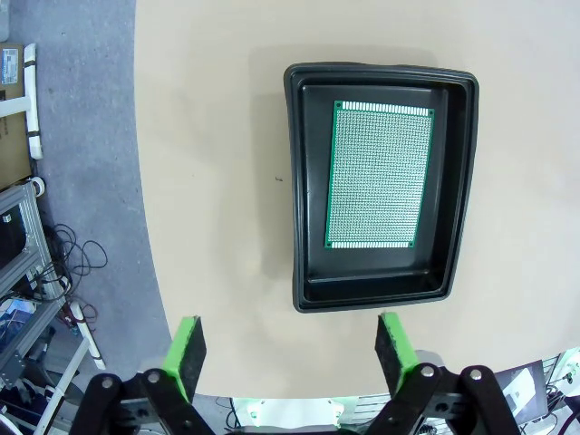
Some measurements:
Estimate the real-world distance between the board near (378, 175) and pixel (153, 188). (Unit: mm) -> 179 mm
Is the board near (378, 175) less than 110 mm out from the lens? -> No
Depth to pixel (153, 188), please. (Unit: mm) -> 249 mm
